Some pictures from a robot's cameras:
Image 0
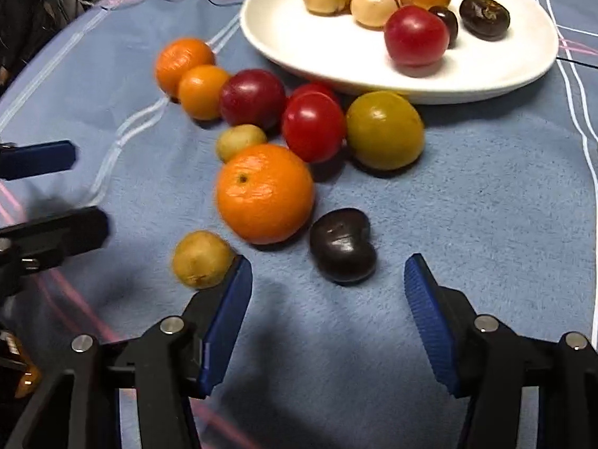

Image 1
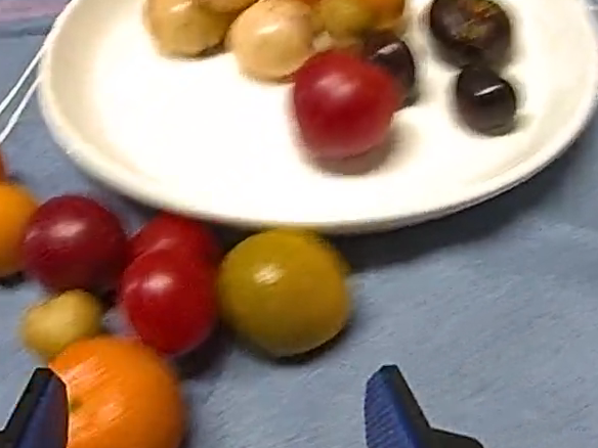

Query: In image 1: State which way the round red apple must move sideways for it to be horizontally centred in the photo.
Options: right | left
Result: right
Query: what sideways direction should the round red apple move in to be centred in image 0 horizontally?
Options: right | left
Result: left
